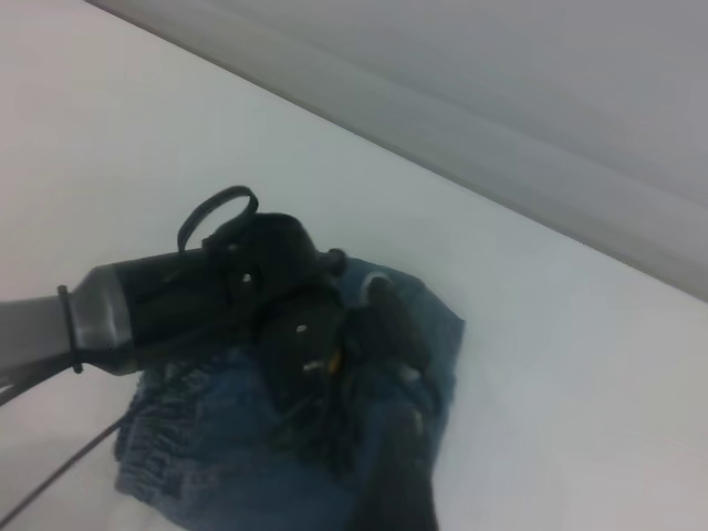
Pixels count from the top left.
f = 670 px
- i need the depth for the pants at (431, 333)
Report lengths in centimeters.
= 62.5
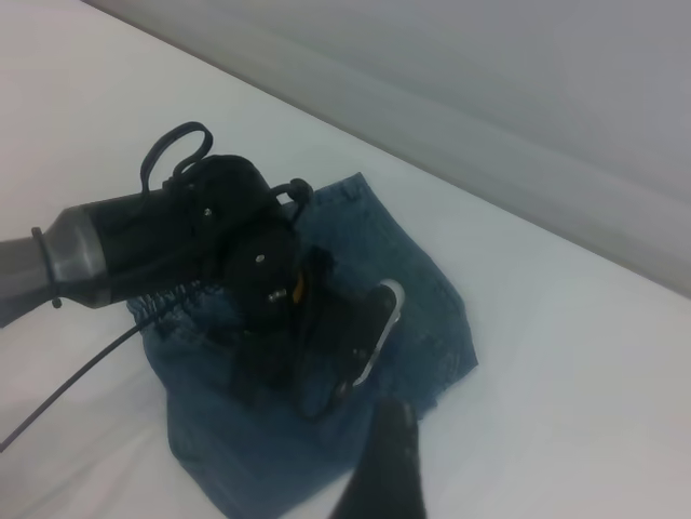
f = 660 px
- i need the depth for the pants at (432, 291)
Report lengths in centimeters.
= 65.9
